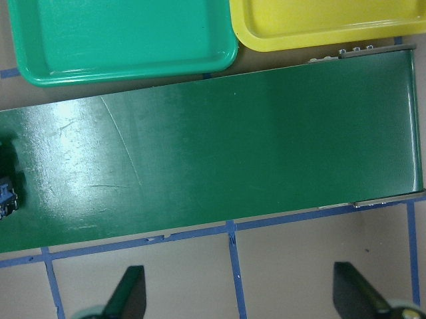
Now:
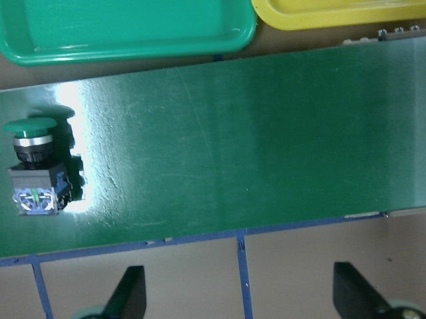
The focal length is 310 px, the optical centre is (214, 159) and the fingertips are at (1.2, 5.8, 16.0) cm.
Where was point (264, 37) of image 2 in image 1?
[246, 58]
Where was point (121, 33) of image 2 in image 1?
[123, 57]
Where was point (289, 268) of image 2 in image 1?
[277, 260]
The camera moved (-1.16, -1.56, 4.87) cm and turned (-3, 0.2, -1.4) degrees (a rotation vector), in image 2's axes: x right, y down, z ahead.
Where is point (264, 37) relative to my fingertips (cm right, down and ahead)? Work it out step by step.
In image 1: (246, 58)
Lens distortion: small
Corrected for the turn = (246, 58) rotated by (3, -0.2, 1.4) degrees = (248, 41)
Shift in x = 248 - 264 = -16 px
Pixels from centre = 248 - 214 = 34 px
Depth = (focal length · move right - pixels from centre · move ahead) / shift = (310 · (-1.16) - 34 · 4.87) / (-16) = (-359.6 - 165.58) / (-16) = -525.18 / (-16) = 32.8 cm
Right of the camera = (x - centre x) · depth / focal length = (264 - 214) · 32.8 / 310 = 5.3 cm
Down from the camera = (y - centre y) · depth / focal length = (37 - 159) · 32.8 / 310 = -12.9 cm
Offset = (right, down, depth) - fingertips = (5.3, -12.9, 32.8) - (1.2, 5.8, 16.0) = (4.1, -18.7, 16.8) cm
Is that point where the fingertips would close? no
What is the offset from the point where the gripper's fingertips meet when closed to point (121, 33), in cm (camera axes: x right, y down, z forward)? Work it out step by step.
In image 1: (123, 57)
Lens distortion: small
Corrected for the turn = (123, 57) rotated by (3, -0.2, 1.4) degrees = (123, 36)
Shift in y = 36 - 33 = 3 px, too small to triangulate
Depth by eye ≈ 31.8 cm
Right of the camera = (x - centre x) · depth / focal length = (121 - 214) · 31.8 / 310 = -9.5 cm
Down from the camera = (y - centre y) · depth / focal length = (33 - 159) · 31.8 / 310 = -12.9 cm
Offset = (right, down, depth) - fingertips = (-9.5, -12.9, 31.8) - (1.2, 5.8, 16.0) = (-10.7, -18.7, 15.8) cm
Is that point where the fingertips would close? no
